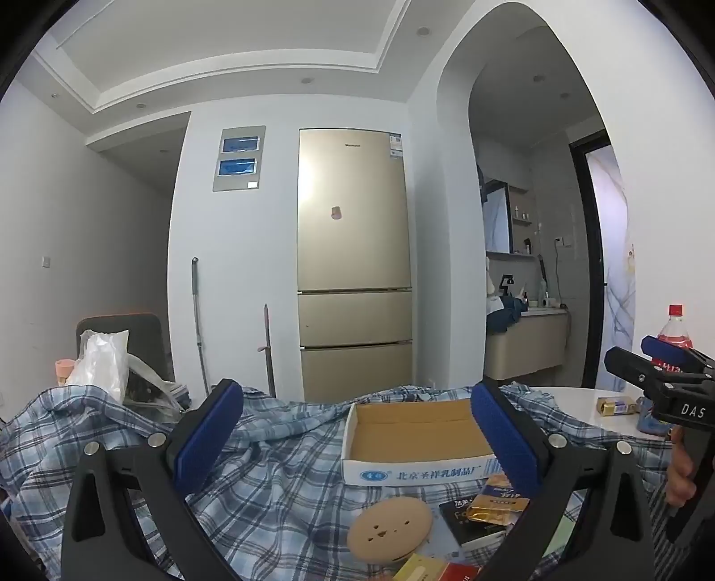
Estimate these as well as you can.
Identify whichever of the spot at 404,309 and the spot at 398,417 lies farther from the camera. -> the spot at 404,309
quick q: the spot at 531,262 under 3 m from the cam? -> yes
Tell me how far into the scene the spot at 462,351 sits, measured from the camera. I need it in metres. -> 1.43 m
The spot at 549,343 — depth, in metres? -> 1.52 m
